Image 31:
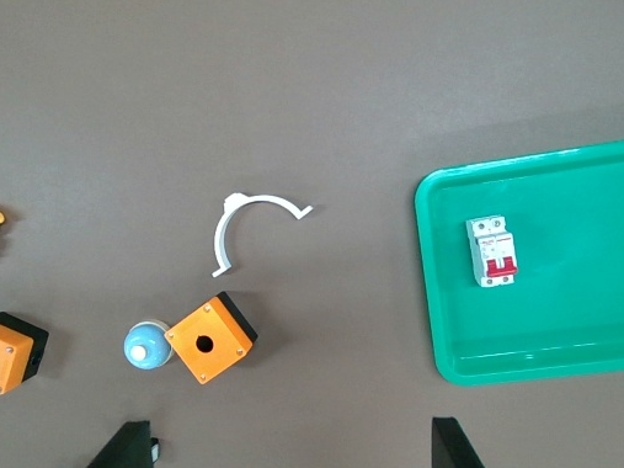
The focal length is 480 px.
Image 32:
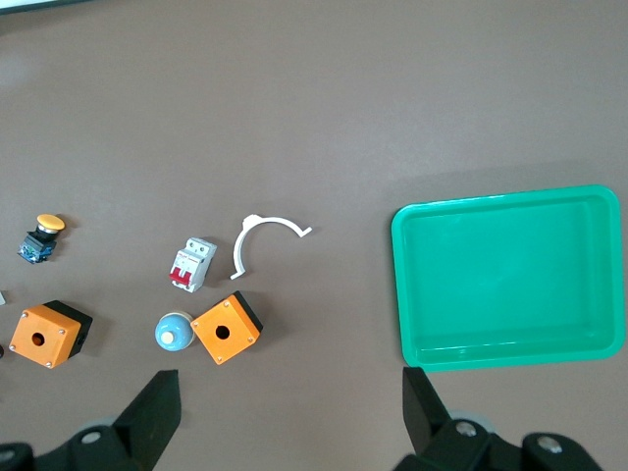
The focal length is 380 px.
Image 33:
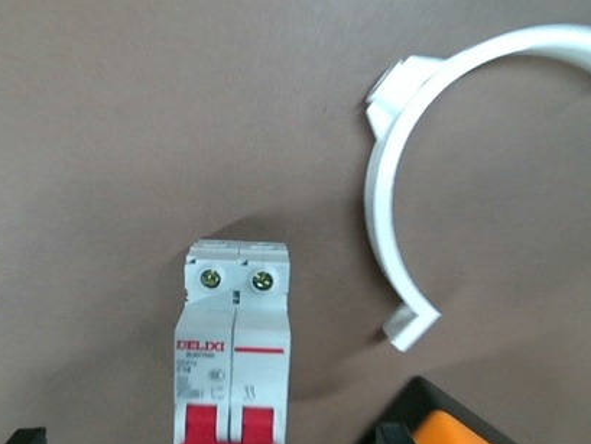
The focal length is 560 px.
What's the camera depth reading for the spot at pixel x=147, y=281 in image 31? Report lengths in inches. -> Approx. 24.8 inches.
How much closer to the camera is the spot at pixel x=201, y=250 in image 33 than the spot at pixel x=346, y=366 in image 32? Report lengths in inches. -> 16.9 inches.
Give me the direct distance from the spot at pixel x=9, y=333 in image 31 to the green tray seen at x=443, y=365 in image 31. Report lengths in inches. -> Approx. 22.1 inches.
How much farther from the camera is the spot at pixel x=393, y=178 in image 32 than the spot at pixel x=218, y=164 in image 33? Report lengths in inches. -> 14.6 inches.
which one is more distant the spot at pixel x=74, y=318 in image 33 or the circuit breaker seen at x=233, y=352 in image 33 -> The spot at pixel x=74, y=318 in image 33.
